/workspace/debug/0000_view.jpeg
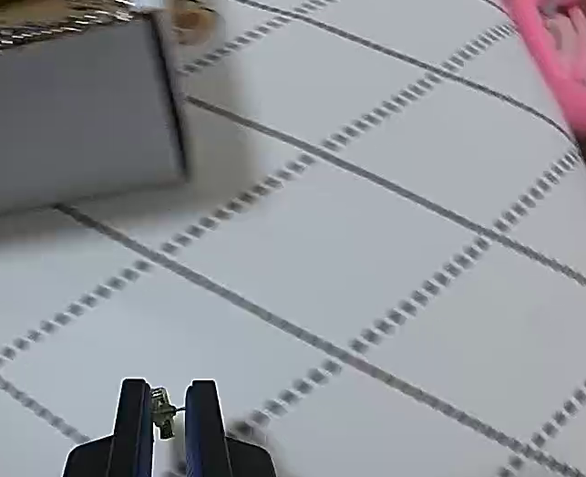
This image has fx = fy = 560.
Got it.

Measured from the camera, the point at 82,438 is 14 centimetres away.
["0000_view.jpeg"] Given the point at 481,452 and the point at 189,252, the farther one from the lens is the point at 189,252.
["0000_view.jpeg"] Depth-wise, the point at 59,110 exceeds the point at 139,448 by 5 centimetres.
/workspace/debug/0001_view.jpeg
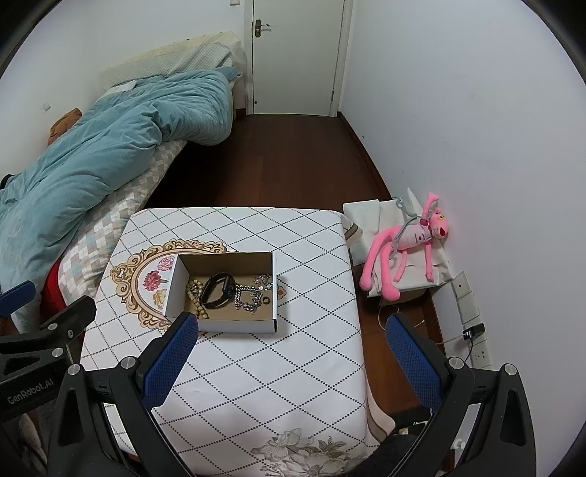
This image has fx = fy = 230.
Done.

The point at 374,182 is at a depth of 138 centimetres.
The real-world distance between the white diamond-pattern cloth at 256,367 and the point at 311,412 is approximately 12 centimetres.
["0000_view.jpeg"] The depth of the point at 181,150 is 16 centimetres.
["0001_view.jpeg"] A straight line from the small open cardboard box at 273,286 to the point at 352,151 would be 160 centimetres long.
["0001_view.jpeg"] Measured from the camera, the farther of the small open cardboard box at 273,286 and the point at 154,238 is the point at 154,238.
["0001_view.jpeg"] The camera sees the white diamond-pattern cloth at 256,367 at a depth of 33 centimetres.
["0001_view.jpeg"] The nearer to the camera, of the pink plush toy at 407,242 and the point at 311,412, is the point at 311,412.
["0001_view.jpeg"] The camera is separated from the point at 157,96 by 89 centimetres.
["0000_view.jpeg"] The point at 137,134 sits 15 centimetres from the camera.
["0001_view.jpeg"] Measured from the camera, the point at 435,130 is 68 centimetres away.
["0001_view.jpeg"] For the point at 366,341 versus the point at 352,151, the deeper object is the point at 352,151.
